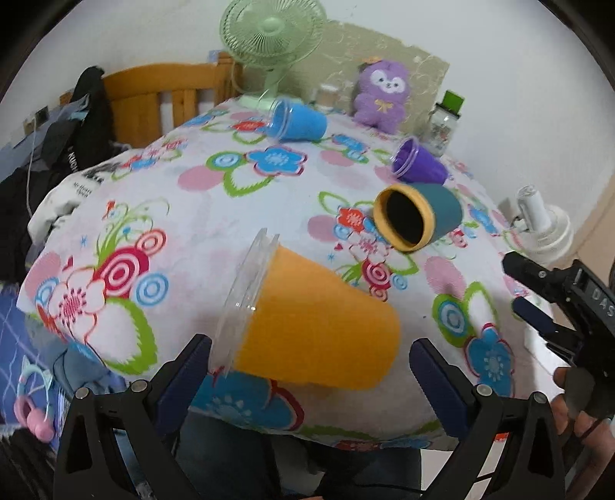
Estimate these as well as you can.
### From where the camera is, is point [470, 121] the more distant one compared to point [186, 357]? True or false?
True

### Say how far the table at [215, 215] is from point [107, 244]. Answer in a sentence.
The Euclidean distance from the table at [215, 215] to point [107, 244] measures 0.112 m.

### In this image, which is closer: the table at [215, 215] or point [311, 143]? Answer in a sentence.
Out of the table at [215, 215] and point [311, 143], closest to the camera is the table at [215, 215].

